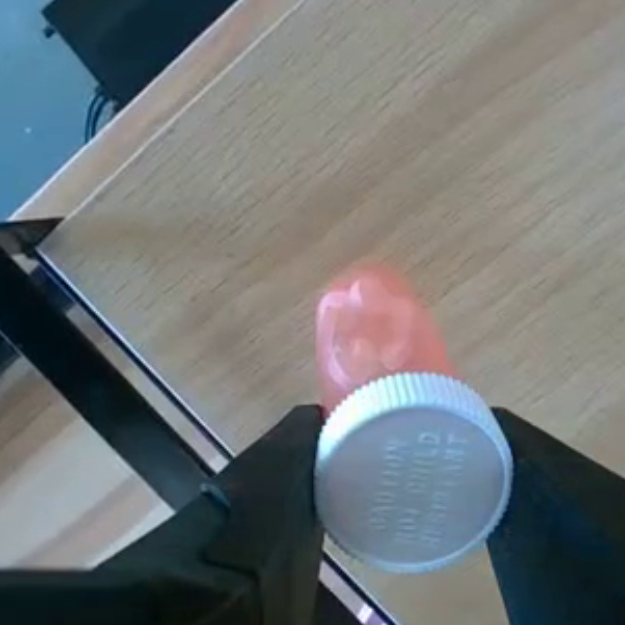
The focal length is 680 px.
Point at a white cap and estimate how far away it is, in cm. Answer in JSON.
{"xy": [414, 466], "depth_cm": 8.2}
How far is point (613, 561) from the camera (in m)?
0.063
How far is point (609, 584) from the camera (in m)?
0.064
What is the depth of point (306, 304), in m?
0.153
